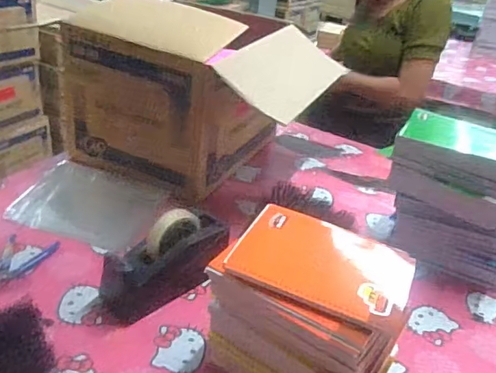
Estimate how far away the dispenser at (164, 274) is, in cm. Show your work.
Endpoints: (102, 306), (225, 224)
Real span: about 22.9 cm
Span in pixels = sqrt((225 - 102)^2 + (306 - 224)^2) = 148 px
Focal length: about 490 px
Distance from the camera = focal length * real span / span in pixels = 490 * 22.9 / 148 = 75.8 cm
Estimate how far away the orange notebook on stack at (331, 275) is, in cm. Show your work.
Endpoints: (240, 236), (407, 300)
Real span: about 21.9 cm
Span in pixels = sqrt((407 - 240)^2 + (300 - 236)^2) = 179 px
Distance from the camera = focal length * real span / span in pixels = 490 * 21.9 / 179 = 59.9 cm
